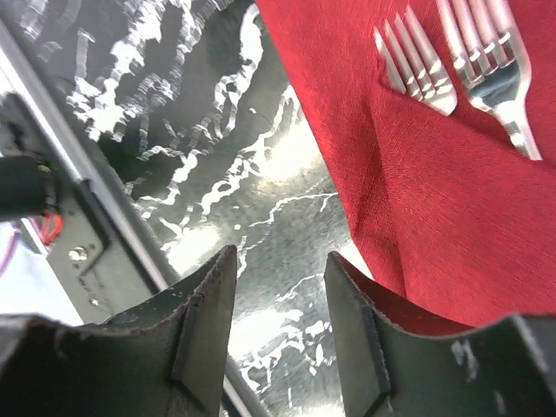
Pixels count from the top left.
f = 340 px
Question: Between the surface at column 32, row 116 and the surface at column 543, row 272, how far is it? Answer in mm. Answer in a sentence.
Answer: The real-world distance between the surface at column 543, row 272 and the surface at column 32, row 116 is approximately 442 mm.

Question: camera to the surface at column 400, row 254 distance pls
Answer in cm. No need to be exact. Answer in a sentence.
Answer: The distance between the lens and the surface at column 400, row 254 is 20 cm.

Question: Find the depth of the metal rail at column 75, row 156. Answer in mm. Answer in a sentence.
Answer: Relative to the camera, the metal rail at column 75, row 156 sits at a depth of 334 mm.

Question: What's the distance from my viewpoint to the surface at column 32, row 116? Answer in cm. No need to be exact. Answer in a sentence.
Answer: The distance from the camera to the surface at column 32, row 116 is 35 cm.

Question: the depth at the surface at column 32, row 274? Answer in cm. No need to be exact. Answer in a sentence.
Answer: The distance from the camera to the surface at column 32, row 274 is 40 cm.

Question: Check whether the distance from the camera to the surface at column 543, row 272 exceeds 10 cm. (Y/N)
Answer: Y

